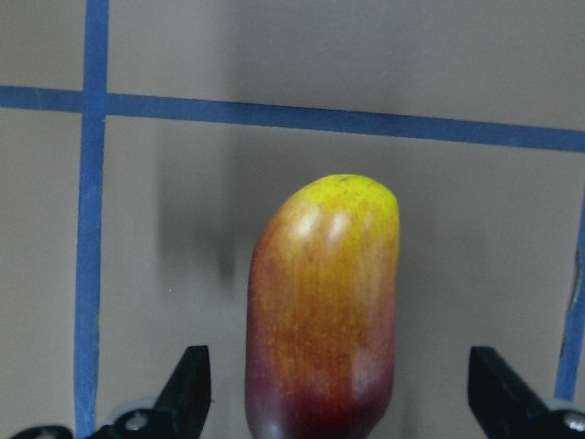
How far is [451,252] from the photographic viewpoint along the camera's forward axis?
0.673 feet

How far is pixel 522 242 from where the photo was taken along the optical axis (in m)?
0.21

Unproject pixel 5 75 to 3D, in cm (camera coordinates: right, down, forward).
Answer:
(-13.1, -6.3, 18.9)

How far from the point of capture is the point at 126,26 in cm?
18.7

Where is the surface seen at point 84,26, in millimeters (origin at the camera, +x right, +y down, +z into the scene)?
(-95, -84, 187)

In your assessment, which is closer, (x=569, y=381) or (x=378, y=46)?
(x=378, y=46)

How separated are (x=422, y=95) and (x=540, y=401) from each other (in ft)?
0.44

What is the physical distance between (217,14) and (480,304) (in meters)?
0.18

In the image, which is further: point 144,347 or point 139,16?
point 144,347

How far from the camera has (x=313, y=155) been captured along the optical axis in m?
0.20

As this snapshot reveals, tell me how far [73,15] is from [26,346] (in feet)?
0.51

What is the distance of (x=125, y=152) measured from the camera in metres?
0.19

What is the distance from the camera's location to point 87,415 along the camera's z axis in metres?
0.21

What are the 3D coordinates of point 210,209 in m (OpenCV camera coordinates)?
(-0.042, -0.004, 0.199)

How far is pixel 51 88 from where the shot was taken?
19.0cm

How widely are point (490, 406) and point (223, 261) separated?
0.415ft

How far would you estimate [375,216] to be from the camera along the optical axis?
160mm

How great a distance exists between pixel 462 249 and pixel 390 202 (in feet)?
0.20

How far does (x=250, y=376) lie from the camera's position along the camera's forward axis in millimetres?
164

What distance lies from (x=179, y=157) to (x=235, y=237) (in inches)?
1.75
